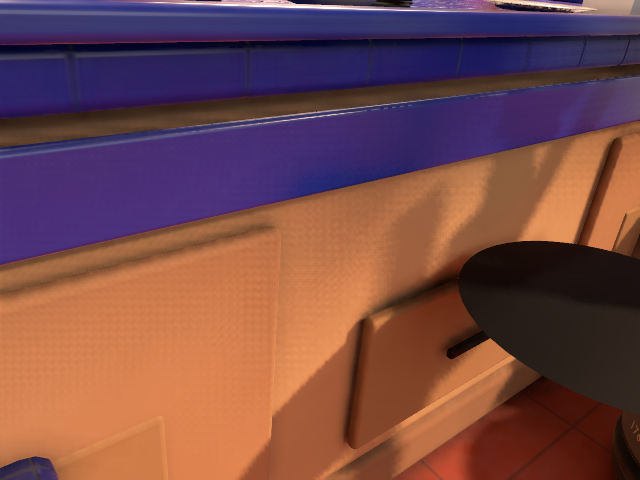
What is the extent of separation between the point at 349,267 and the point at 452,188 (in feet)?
0.726

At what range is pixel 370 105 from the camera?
0.642m

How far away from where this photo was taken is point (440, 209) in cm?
84.7

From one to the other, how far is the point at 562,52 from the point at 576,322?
0.424 m

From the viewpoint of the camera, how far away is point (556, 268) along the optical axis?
2.900 ft

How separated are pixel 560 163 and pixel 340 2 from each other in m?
0.538

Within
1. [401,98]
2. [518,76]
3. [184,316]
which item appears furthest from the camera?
[518,76]

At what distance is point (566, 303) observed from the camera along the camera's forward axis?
789 mm

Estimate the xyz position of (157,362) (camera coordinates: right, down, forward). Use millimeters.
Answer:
(-178, 134, 584)

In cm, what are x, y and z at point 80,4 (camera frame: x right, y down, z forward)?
(-17.0, -16.7, 37.9)

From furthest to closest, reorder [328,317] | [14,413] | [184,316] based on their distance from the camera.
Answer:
[328,317] > [184,316] > [14,413]

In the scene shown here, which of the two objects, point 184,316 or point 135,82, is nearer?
point 135,82

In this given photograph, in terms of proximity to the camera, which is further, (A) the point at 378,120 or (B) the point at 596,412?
(B) the point at 596,412

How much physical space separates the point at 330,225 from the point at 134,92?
1.053 feet

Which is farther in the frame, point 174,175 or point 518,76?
point 518,76

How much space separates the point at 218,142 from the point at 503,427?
1.114 meters

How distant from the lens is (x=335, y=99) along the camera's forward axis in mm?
634

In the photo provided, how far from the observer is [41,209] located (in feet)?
1.464

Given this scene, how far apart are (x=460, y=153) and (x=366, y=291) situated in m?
0.248

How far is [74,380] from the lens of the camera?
528 mm

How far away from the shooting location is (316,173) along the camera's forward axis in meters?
0.623

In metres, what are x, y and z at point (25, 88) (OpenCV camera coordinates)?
(-0.222, -0.114, 0.403)

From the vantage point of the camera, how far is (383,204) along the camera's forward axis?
0.754 metres
